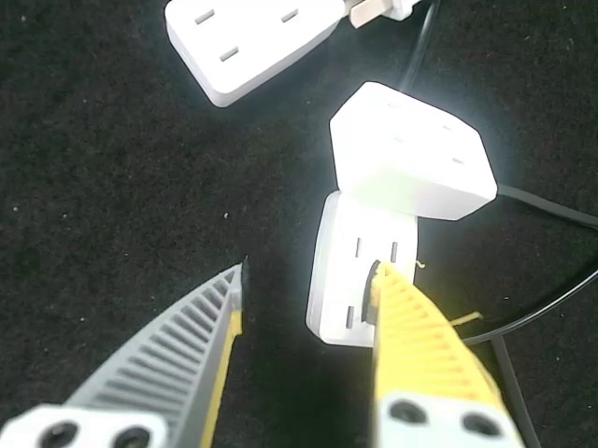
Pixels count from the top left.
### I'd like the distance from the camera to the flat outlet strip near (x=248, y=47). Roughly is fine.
The flat outlet strip near (x=248, y=47) sits about 13 centimetres away.

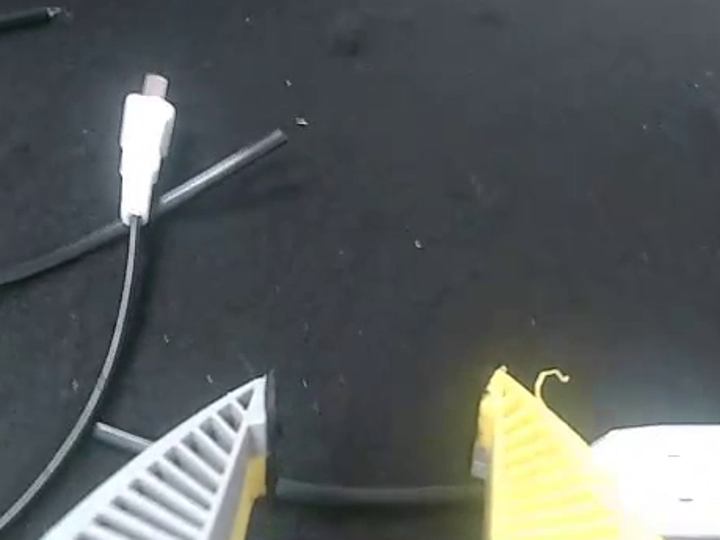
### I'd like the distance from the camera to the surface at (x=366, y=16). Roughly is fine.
The surface at (x=366, y=16) sits about 31 centimetres away.

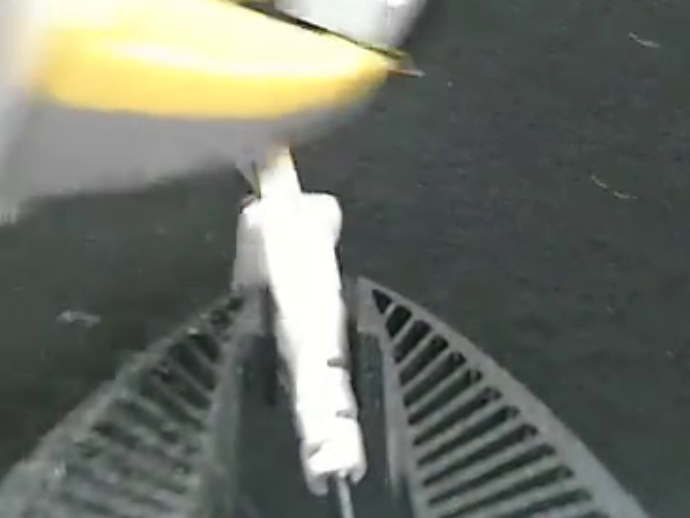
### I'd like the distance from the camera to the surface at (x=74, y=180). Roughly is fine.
The surface at (x=74, y=180) sits about 10 centimetres away.

